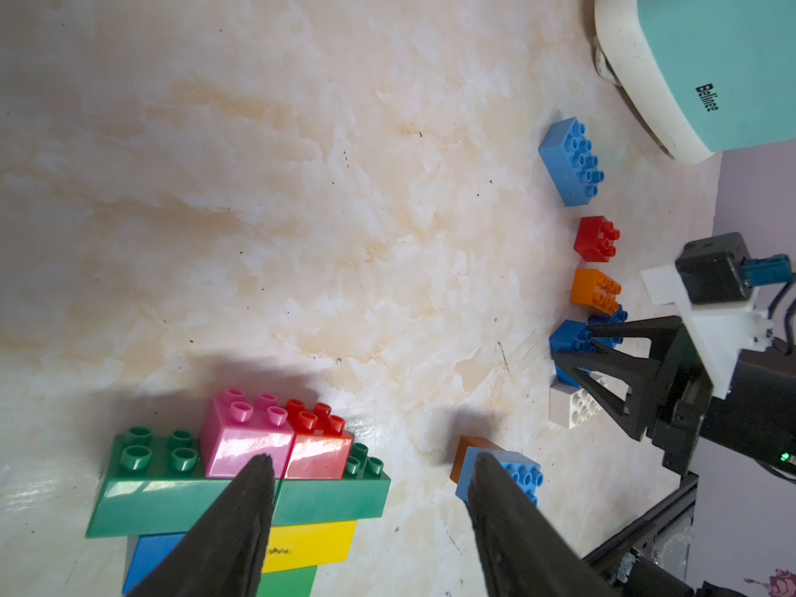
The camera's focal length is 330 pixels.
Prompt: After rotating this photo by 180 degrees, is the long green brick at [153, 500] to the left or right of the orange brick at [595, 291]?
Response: right

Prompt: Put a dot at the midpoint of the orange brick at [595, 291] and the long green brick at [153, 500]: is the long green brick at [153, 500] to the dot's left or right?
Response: left

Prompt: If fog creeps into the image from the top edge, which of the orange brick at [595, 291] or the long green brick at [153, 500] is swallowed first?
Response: the orange brick

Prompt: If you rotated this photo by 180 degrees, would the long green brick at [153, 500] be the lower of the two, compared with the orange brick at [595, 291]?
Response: no

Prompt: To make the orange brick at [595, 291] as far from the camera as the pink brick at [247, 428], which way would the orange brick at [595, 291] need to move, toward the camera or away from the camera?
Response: toward the camera

